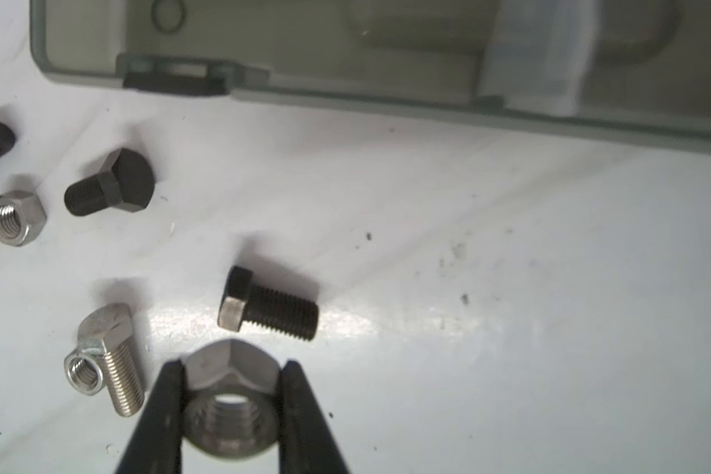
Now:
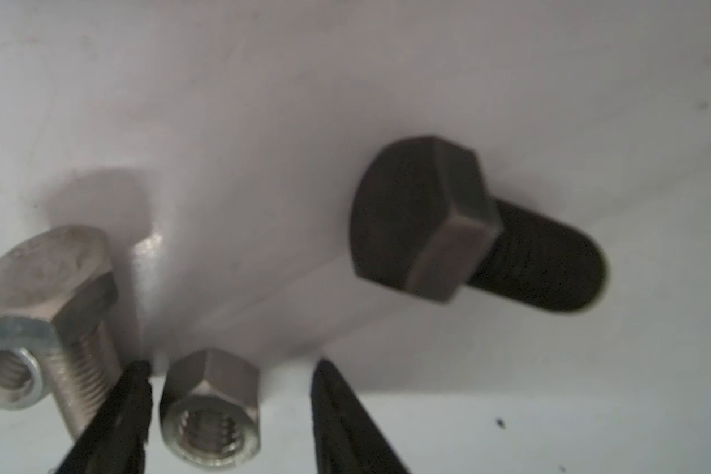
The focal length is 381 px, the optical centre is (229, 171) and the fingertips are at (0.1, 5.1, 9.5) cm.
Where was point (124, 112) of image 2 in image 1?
[134, 253]
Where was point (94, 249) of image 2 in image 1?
[121, 311]
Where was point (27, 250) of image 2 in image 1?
[95, 314]
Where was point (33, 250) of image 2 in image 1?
[98, 314]
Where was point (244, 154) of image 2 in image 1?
[181, 270]
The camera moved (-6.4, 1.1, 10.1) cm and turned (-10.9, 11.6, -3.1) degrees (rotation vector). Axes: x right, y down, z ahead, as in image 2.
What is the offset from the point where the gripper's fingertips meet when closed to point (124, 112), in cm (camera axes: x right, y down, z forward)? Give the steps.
Same point in image 1: (134, 253)
Lens distortion: small
With the camera's turn undone = (134, 253) rotated by (10.9, -11.6, 3.1) degrees = (47, 175)
Disparity in x = 47 - 124 = -77 px
Pixels from centre = 47 - 229 = -182 px
Depth = (focal length * move right - pixels from centre * move ahead) / disparity = (381 * (-6.4) - (-182) * 10.1) / (-77) = (-2438.4 - (-1838.2)) / (-77) = -600.2 / (-77) = 7.8 cm
Right of the camera = (x - centre x) * depth / focal length = (124 - 229) * 7.8 / 381 = -2.1 cm
Down from the camera = (y - centre y) * depth / focal length = (112 - 171) * 7.8 / 381 = -1.2 cm
Offset = (right, down, depth) - fingertips = (-2.1, -1.2, 7.8) - (0.1, 5.1, 9.5) = (-2.2, -6.3, -1.7) cm
Between the fingers? no
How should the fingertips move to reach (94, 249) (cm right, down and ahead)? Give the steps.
Same point in image 1: (121, 311)
Lens distortion: small
With the camera's turn undone = (121, 311) rotated by (10.9, -11.6, 3.1) degrees = (33, 233)
Disparity in x = 33 - 94 = -61 px
Pixels from centre = 33 - 229 = -196 px
Depth = (focal length * move right - pixels from centre * move ahead) / disparity = (381 * (-6.4) - (-196) * 10.1) / (-61) = (-2438.4 - (-1979.6)) / (-61) = -458.8 / (-61) = 7.5 cm
Right of the camera = (x - centre x) * depth / focal length = (94 - 229) * 7.5 / 381 = -2.7 cm
Down from the camera = (y - centre y) * depth / focal length = (249 - 171) * 7.5 / 381 = 1.5 cm
Offset = (right, down, depth) - fingertips = (-2.7, 1.5, 7.5) - (0.1, 5.1, 9.5) = (-2.8, -3.6, -2.0) cm
Between the fingers? no
